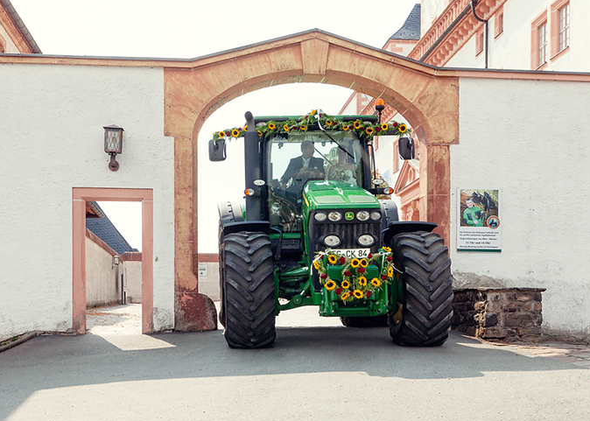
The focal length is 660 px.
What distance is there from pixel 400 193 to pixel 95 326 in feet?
41.8

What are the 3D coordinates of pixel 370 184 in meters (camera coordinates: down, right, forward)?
(-0.32, 0.93, 8.19)

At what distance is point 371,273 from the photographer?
21.6ft

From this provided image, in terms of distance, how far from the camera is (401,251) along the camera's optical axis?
6966 mm

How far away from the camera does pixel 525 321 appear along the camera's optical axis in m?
8.26

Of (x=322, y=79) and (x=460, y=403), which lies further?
(x=322, y=79)

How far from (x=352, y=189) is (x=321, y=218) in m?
0.78

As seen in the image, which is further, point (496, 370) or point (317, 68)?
point (317, 68)

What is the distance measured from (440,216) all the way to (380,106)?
11.2 ft

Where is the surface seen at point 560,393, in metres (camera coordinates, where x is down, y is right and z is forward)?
(1.33, 1.94, 4.85)

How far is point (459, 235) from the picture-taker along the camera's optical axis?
1033 cm

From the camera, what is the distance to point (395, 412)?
430 cm

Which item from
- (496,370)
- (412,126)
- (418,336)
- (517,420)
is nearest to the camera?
(517,420)

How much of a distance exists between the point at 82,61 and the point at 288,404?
6.98 metres

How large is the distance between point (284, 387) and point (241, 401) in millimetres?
520

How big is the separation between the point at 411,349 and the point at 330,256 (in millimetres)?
1386

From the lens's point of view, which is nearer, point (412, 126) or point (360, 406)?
point (360, 406)

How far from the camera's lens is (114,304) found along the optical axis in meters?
23.7

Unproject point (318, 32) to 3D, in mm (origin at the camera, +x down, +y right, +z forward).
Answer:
(-2823, 368, 10547)

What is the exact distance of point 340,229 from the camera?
6.82 meters

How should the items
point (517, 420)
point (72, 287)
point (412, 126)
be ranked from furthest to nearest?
point (412, 126) → point (72, 287) → point (517, 420)

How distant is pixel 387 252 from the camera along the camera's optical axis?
267 inches

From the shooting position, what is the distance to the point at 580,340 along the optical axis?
33.6 feet
